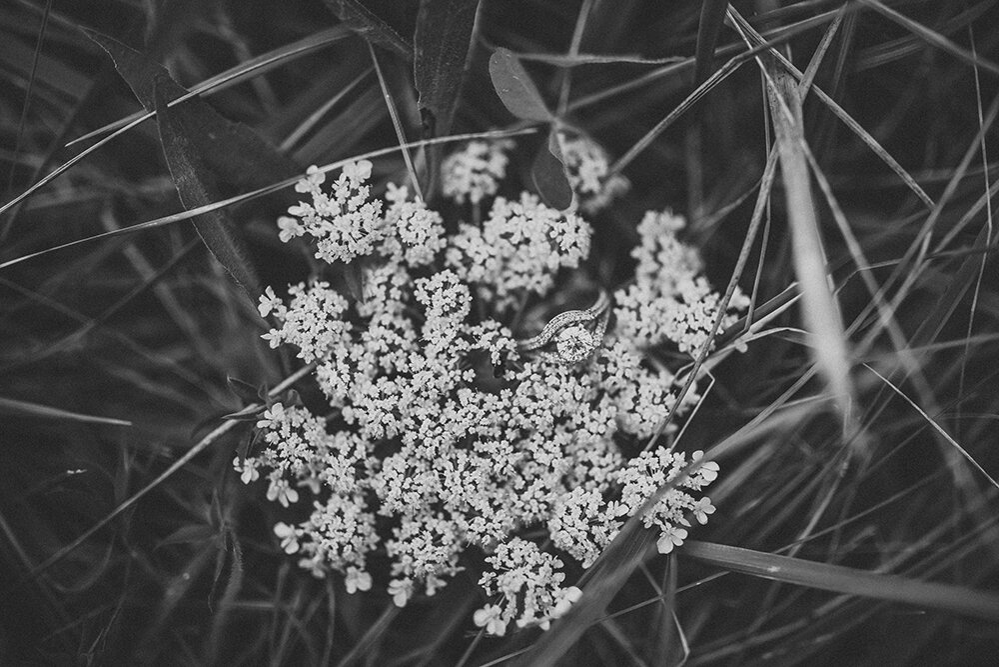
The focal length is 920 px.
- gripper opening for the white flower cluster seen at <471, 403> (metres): 0.09
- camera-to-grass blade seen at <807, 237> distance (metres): 0.15
